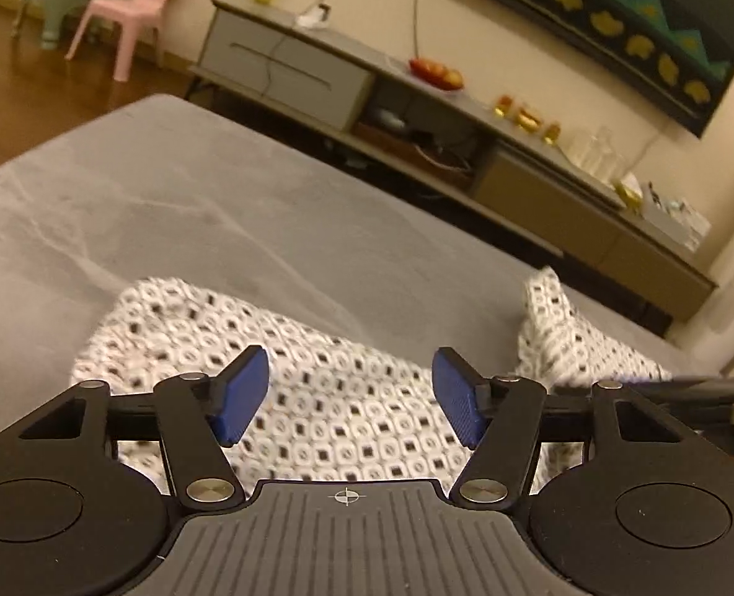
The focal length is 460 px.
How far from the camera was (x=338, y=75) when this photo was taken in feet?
4.74

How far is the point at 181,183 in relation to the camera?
0.41m

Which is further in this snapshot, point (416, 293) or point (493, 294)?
point (493, 294)

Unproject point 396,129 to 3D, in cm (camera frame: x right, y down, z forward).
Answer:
(11.2, -62.1, 163.2)

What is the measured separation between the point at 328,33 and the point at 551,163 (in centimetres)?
95.8

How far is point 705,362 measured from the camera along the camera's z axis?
171.3cm

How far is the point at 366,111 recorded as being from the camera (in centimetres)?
159.2

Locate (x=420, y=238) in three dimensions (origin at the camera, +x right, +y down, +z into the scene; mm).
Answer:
(62, -69, 532)

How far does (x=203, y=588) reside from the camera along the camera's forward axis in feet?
0.16

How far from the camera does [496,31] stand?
155.2 centimetres

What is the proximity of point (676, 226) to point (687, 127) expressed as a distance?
1.473ft

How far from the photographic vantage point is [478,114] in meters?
1.52

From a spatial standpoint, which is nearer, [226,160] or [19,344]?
[19,344]

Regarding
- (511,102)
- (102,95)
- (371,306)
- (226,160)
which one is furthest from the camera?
(511,102)

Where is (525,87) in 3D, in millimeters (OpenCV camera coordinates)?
(650, -839, 1659)

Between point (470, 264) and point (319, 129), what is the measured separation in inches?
45.90

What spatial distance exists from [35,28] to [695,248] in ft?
11.21

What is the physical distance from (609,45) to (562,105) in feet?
1.11

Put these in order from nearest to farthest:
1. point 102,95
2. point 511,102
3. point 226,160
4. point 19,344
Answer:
1. point 19,344
2. point 226,160
3. point 102,95
4. point 511,102

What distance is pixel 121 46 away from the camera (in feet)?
4.83

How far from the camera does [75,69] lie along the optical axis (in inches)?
58.46

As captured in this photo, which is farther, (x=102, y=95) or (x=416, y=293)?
(x=102, y=95)

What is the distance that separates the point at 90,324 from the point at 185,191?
0.18 meters
